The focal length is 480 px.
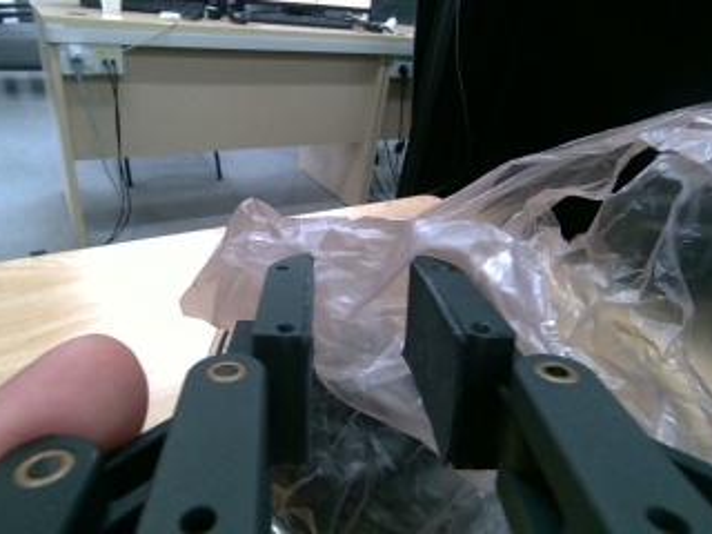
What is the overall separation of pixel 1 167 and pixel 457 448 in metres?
2.610

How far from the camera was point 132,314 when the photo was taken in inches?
15.90

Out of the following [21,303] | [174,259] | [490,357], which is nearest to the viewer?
[490,357]

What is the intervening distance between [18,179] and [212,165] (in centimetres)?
87.5

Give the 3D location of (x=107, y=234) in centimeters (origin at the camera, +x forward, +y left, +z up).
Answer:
(173.5, 92.8, 12.1)

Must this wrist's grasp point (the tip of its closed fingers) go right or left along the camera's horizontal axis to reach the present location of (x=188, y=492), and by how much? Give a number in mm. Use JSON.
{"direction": "left", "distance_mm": 18}

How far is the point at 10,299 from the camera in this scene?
39.7 centimetres

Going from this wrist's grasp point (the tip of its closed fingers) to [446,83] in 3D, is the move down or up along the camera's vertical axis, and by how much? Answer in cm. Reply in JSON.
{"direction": "up", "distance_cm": 53.0}

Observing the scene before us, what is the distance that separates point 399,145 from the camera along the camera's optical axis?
2498mm

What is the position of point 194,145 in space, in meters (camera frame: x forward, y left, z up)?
(1.639, 0.562, 0.422)

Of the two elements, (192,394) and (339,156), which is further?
(339,156)

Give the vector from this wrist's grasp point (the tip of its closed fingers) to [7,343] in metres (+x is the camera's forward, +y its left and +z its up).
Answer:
(0.239, 0.271, -0.052)

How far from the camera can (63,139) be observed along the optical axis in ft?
4.629

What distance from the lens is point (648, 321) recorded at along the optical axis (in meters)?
0.146

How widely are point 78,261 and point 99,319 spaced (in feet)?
0.332

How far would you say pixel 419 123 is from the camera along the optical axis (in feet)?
4.851

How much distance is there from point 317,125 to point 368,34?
0.376 m

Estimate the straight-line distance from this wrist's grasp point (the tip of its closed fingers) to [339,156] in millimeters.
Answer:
2243

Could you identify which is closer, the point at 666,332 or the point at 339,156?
the point at 666,332

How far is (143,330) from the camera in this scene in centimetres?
39.0

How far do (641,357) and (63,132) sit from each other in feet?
5.394

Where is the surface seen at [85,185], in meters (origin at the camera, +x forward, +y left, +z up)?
(2.037, 1.193, 0.359)

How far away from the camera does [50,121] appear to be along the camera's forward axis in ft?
8.646

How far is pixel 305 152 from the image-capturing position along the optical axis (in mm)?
2539

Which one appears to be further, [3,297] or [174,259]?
[174,259]

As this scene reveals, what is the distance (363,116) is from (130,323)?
5.636 ft

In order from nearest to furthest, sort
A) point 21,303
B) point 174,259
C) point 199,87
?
point 21,303 < point 174,259 < point 199,87
